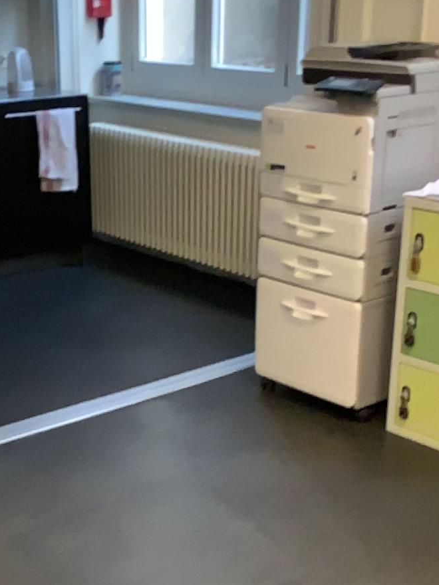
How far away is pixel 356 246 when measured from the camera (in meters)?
3.54

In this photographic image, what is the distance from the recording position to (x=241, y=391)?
398 cm

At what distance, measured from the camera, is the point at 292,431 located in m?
3.63

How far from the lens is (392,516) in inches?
121

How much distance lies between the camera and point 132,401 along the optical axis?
384 cm

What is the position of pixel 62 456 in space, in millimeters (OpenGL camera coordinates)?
(-512, -535, -3393)

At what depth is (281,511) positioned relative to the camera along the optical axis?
3079 mm

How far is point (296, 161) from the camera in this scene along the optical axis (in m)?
3.71

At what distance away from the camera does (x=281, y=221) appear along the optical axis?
3799mm

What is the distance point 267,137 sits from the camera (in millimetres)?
3816
